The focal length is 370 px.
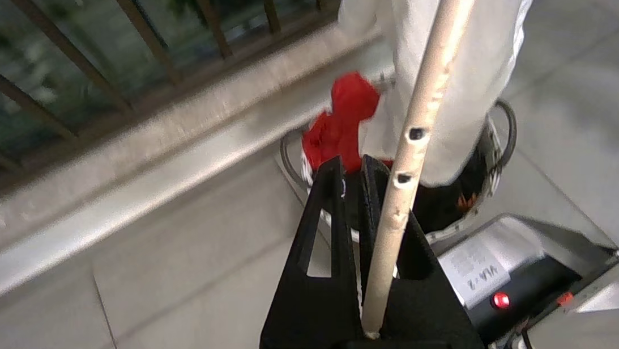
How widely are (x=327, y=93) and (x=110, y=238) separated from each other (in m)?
0.72

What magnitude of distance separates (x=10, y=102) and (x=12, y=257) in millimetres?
415

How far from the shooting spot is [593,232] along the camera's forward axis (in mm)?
924

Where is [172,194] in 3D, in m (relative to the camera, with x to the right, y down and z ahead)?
(-0.375, 0.054, 1.018)

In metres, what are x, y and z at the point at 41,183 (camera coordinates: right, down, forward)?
(-0.598, 0.021, 0.834)

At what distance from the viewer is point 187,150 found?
87.9 centimetres

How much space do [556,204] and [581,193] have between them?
75 millimetres

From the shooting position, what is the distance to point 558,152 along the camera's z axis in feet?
3.32

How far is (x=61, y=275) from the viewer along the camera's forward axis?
102.1 cm

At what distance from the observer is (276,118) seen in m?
1.01

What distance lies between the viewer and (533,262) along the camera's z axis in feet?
2.19

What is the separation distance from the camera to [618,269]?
0.44 meters

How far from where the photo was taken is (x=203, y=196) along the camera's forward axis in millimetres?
1073

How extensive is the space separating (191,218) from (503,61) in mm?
893

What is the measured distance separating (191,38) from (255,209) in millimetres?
470

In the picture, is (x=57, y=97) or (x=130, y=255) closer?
(x=57, y=97)

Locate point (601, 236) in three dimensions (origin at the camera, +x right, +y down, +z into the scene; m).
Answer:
(0.744, 0.159, 0.911)

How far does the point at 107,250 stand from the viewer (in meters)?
1.04

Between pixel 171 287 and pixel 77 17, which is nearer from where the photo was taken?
pixel 77 17

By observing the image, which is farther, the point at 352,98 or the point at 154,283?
the point at 154,283

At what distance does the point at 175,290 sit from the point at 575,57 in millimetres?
1361

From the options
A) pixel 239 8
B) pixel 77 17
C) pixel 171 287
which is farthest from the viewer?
pixel 171 287

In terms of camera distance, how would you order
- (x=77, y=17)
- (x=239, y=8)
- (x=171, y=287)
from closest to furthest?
(x=77, y=17) < (x=239, y=8) < (x=171, y=287)
